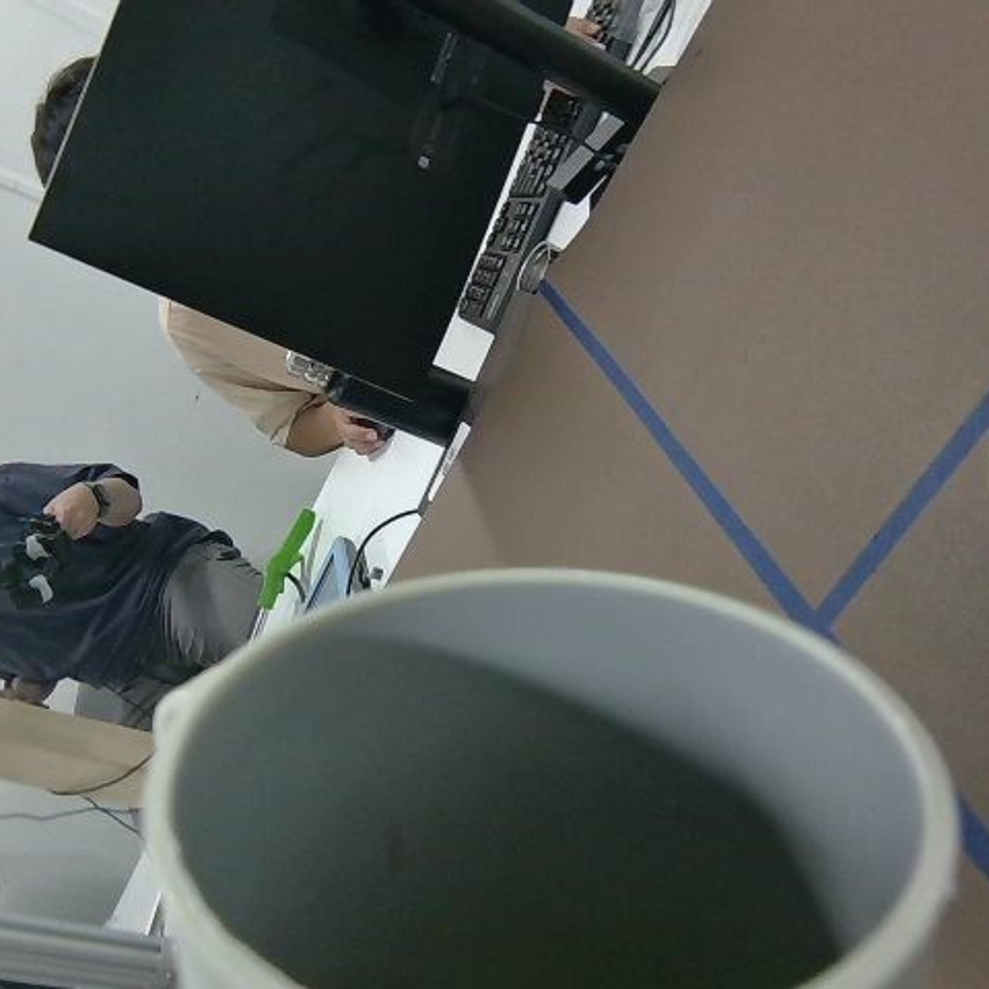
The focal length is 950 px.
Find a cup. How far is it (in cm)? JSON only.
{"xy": [489, 777], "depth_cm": 15.7}
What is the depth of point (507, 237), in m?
1.08
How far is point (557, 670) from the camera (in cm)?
14.9
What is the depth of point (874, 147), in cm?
42.7
